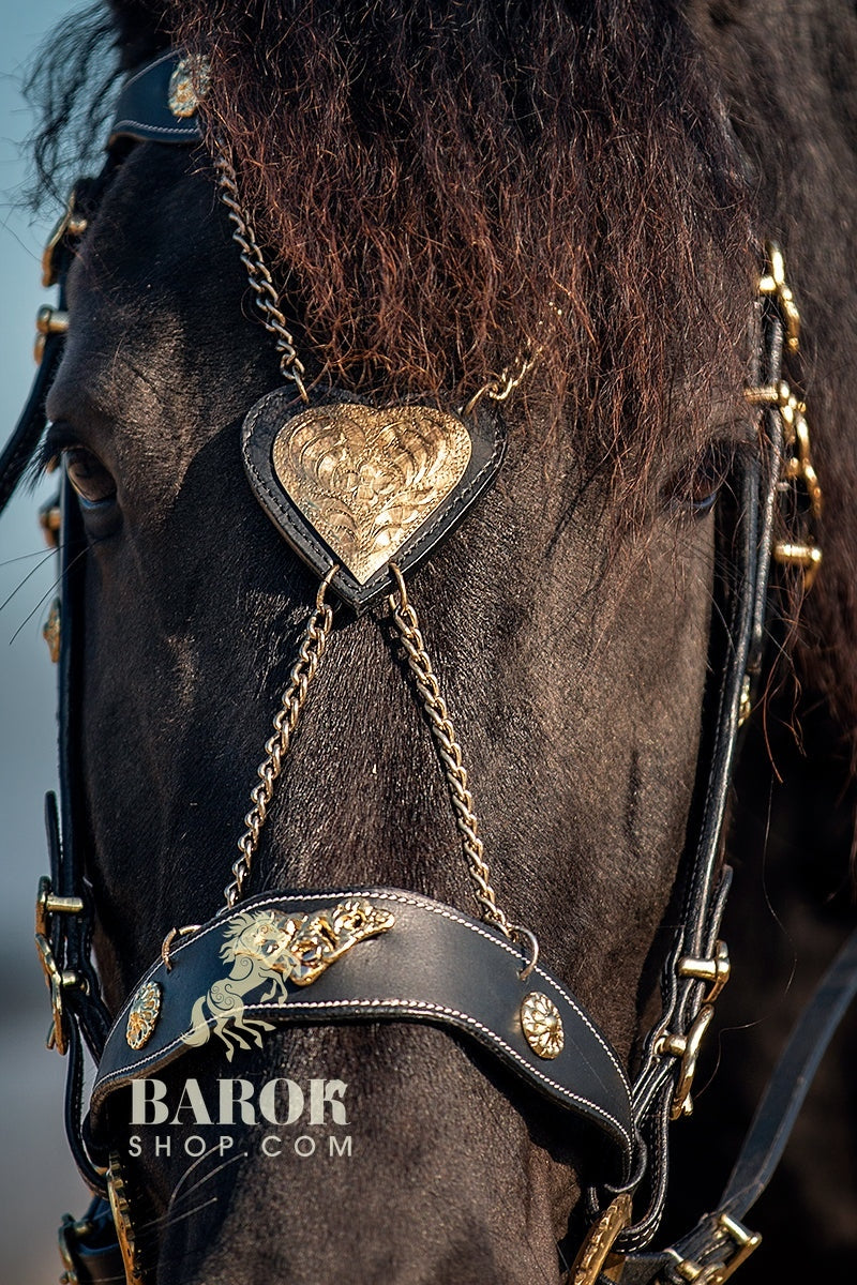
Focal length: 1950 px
Of the metal chain located at (x=447, y=753) and point (x=847, y=292), the camera is farther from point (x=847, y=292).
The distance between the lens and the engraved heart medallion located at (x=366, y=481) is 0.696m.
From the lens, point (x=347, y=888) is about 0.636m away.
